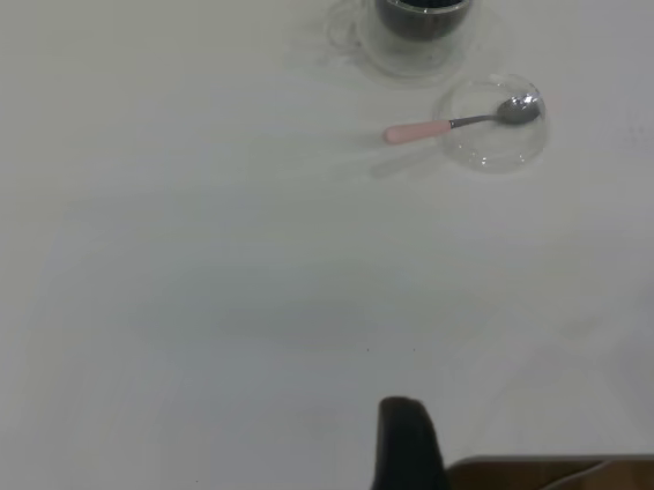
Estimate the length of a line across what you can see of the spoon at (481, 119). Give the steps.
Actual size ≈ 12.6 cm
Endpoints: (387, 143), (539, 106)
Size in the image = √((539 - 387)² + (143 - 106)²) = 156 px
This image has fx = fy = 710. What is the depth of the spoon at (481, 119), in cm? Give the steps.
Distance from the camera = focal length × actual size / size in the image = 710 × 12.6 / 156 = 57.3 cm
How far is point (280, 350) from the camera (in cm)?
49.0
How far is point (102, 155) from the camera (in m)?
0.557
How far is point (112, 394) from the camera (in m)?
0.478
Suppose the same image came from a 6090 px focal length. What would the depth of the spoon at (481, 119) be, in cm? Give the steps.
Distance from the camera = focal length × actual size / size in the image = 6090 × 12.6 / 156 = 491.9 cm
